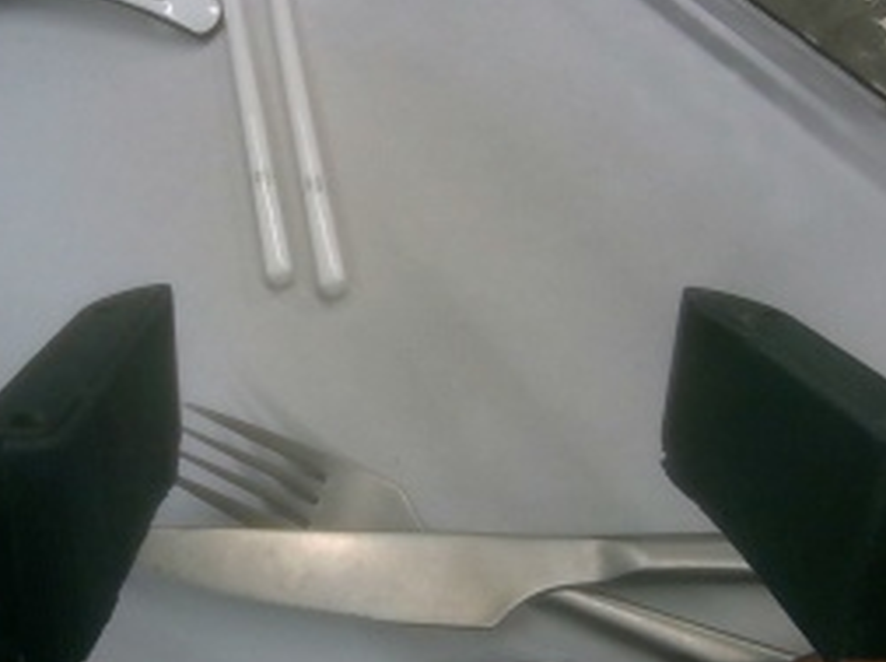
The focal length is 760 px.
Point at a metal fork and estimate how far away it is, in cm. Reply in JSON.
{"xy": [267, 474], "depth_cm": 18.5}
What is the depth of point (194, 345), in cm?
20.8
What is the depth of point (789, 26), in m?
0.23
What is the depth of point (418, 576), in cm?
17.1
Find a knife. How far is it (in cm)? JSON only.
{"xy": [365, 576], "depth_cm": 17.1}
